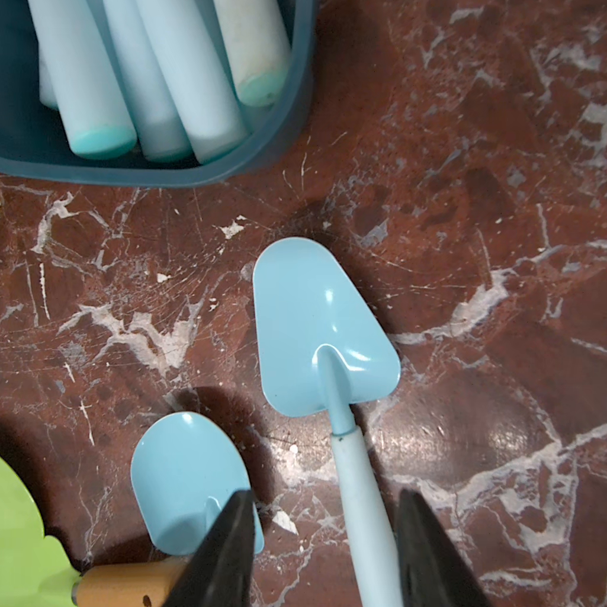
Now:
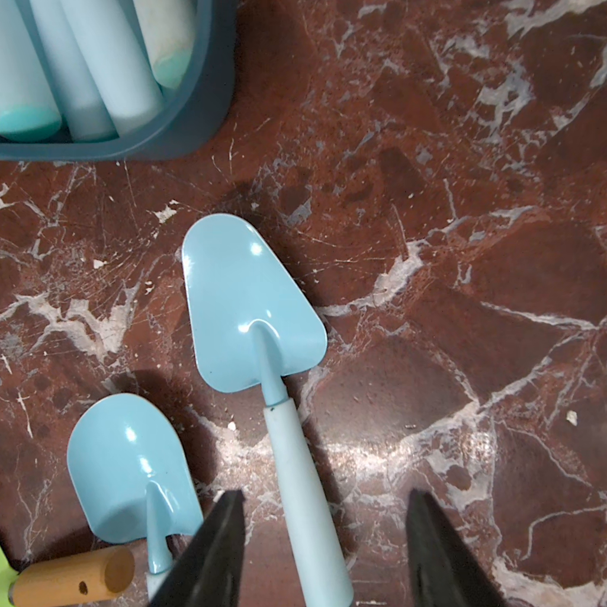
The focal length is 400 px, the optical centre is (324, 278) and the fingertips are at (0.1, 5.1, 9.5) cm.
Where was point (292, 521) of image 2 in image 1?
[357, 549]
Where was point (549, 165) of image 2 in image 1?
out of view
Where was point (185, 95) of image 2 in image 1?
[278, 120]
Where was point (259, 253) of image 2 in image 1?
[333, 279]
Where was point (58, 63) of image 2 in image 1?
[133, 76]
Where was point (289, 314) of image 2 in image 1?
[362, 342]
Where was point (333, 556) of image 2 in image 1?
[396, 587]
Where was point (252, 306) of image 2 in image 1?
[321, 331]
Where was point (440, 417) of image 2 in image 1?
[517, 456]
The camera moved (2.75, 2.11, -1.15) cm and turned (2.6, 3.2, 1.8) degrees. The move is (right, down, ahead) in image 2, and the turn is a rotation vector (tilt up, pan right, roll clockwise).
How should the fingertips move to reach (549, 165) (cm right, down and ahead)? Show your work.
Same point in image 1: out of view, so can't triangulate
Estimated depth ≈ 20.2 cm
Right of the camera ≈ 11.4 cm
Down from the camera ≈ -5.3 cm
From the fingertips = (right, down, depth) − fingertips = (11.4, -5.3, 20.2) − (0.1, 5.1, 9.5) = (11.3, -10.4, 10.7) cm
Between the fingers? no
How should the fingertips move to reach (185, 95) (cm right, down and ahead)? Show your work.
Same point in image 1: (278, 120)
Lens distortion: small
Corrected for the turn = (278, 120) rotated by (-2.6, -3.2, -1.8) degrees = (252, 141)
Shift in x = 252 − 185 = 67 px
Pixels from centre = 252 − 324 = -72 px
Depth = (focal length × move right − pixels from centre × move ahead) / shift = (400 × 2.75 − (-72) × (-1.15)) / 67 = (1100 − 82.8) / 67 = 1017.2 / 67 = 15.2 cm
Right of the camera ≈ -5.3 cm
Down from the camera ≈ -6.5 cm
From the fingertips = (right, down, depth) − fingertips = (-5.3, -6.5, 15.2) − (0.1, 5.1, 9.5) = (-5.4, -11.6, 5.7) cm
Between the fingers? no
